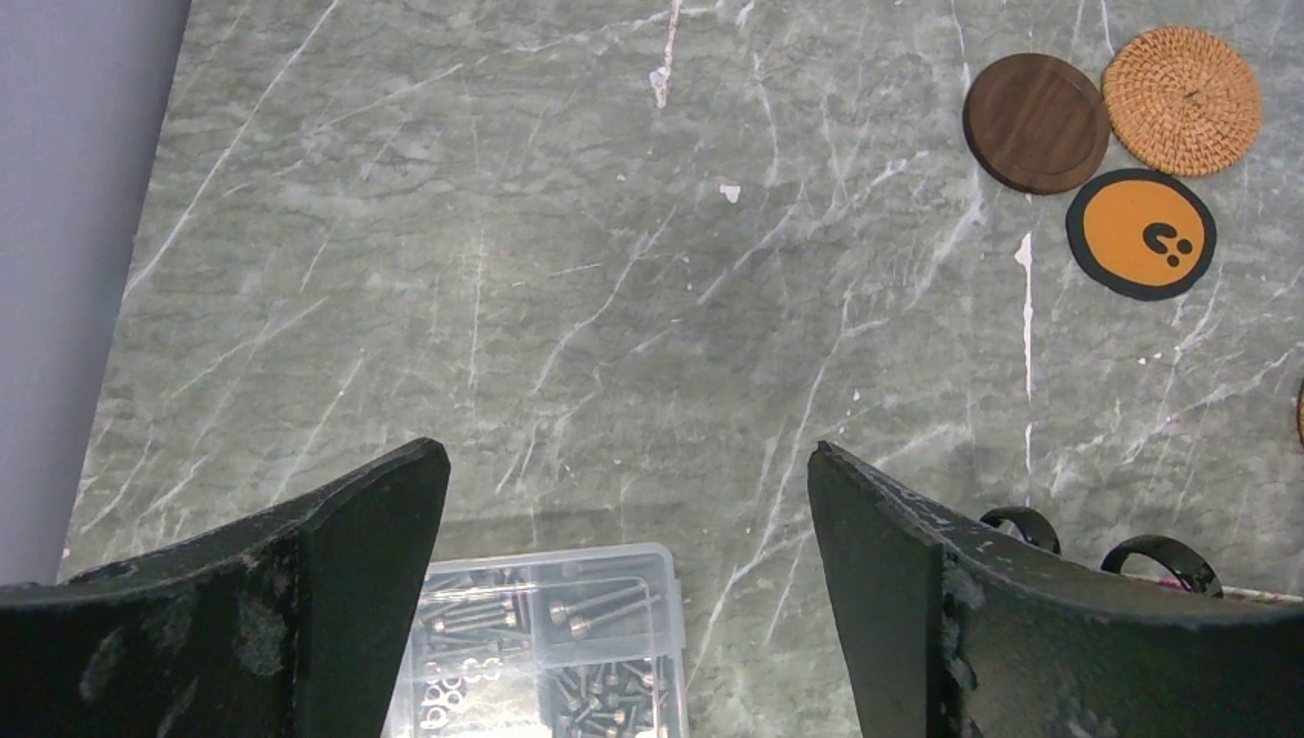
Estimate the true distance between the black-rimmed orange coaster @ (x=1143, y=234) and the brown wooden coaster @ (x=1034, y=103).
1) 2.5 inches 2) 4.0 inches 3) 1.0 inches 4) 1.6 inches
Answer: 2) 4.0 inches
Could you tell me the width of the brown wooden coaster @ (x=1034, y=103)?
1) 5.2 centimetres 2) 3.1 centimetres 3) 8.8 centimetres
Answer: 3) 8.8 centimetres
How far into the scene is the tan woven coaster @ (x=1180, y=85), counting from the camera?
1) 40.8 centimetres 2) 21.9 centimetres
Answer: 1) 40.8 centimetres
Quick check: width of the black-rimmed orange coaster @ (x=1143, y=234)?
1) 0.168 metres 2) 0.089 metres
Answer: 2) 0.089 metres
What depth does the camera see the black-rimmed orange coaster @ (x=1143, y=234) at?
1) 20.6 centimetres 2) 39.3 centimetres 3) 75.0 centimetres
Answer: 2) 39.3 centimetres
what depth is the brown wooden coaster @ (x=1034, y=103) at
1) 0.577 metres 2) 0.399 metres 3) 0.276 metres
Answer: 2) 0.399 metres
